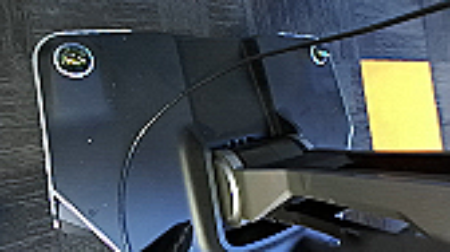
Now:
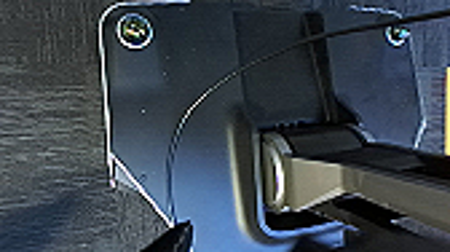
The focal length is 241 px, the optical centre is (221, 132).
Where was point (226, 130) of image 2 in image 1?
[178, 151]
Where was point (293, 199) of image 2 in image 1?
[248, 211]
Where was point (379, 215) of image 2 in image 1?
[326, 212]
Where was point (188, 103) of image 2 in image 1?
[137, 128]
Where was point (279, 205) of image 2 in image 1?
[237, 219]
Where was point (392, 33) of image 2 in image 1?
[316, 54]
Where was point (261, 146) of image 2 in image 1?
[213, 164]
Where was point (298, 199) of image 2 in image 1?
[253, 210]
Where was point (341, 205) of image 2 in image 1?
[292, 208]
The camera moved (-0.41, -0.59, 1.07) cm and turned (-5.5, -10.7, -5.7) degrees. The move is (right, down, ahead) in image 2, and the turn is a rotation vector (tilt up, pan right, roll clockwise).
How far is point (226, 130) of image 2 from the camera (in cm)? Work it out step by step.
In image 1: (178, 151)
Lens distortion: small
Corrected for the turn = (178, 151) rotated by (5.5, 10.7, 5.7) degrees = (223, 126)
Parallax in y = 126 - 130 = -4 px, too small to triangulate
Depth ≈ 40.6 cm
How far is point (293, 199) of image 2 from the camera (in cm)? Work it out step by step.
In image 1: (248, 211)
Lens distortion: small
Corrected for the turn = (248, 211) rotated by (5.5, 10.7, 5.7) degrees = (287, 193)
Parallax in x = 287 - 293 = -6 px, too small to triangulate
Depth ≈ 31.8 cm
